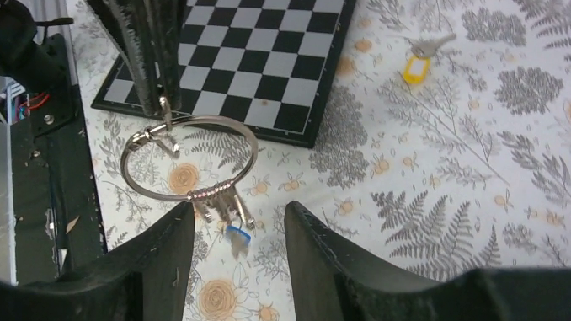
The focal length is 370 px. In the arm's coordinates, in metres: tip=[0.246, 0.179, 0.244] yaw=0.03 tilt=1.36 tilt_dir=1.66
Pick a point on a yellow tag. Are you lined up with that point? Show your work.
Yellow tag: at (417, 66)
Spot straight below the gripper: (305, 291)
Offset right in the image ≈ 0.149 m
Offset up in the image ≈ 0.242 m
Image right, in the arm's axes = (cos(yaw), sin(yaw)) = (cos(0.03), sin(0.03)) = (1.000, 0.030)
Image up, in the arm's axes = (-sin(yaw), cos(yaw)) = (-0.030, 1.000)
Move = offset right × image right + offset up × image up = 0.149 × (1.000, 0.030) + 0.242 × (-0.030, 1.000) = (0.142, 0.246) m
Target = tip + move = (0.246, 0.179) + (0.142, 0.246) = (0.388, 0.425) m
Length of the move = √(0.142² + 0.246²) = 0.284 m
Lined up (within 0.02 m)? 0.284 ≥ 0.02, so no
